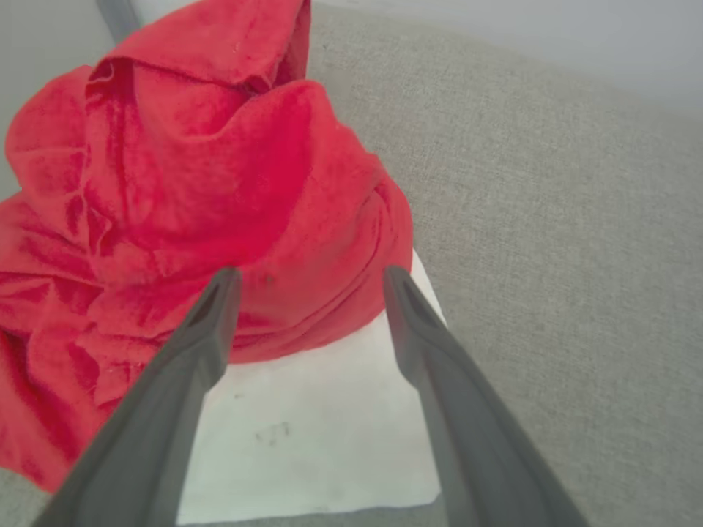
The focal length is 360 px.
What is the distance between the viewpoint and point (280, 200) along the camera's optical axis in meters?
0.134

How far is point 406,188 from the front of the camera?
0.202 metres

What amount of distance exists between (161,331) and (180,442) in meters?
0.083

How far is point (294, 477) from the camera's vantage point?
0.474 feet

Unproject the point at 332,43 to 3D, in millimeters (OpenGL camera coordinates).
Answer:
(-14, 163, -257)

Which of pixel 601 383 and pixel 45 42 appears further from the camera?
pixel 45 42

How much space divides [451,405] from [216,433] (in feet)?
0.391

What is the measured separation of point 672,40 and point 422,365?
0.461m

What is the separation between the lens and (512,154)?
222 millimetres

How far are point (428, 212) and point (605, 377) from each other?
0.371ft

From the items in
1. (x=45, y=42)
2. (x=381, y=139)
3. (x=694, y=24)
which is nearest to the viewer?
(x=381, y=139)

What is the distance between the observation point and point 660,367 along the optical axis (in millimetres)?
176

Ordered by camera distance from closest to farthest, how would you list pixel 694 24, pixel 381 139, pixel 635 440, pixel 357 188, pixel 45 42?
pixel 357 188
pixel 635 440
pixel 381 139
pixel 694 24
pixel 45 42

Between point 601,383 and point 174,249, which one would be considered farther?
point 601,383

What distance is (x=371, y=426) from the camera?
15.4 centimetres

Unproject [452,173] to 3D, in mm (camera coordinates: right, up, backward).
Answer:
(58, 53, -210)

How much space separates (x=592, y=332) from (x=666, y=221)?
0.096 meters

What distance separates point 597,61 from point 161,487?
506mm

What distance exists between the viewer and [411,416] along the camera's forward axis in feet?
0.513

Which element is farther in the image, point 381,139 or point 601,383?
point 381,139

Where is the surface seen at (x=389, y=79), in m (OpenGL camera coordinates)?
(0.026, 0.127, -0.243)

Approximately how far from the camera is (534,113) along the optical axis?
24.2cm

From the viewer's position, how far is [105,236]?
0.449 feet
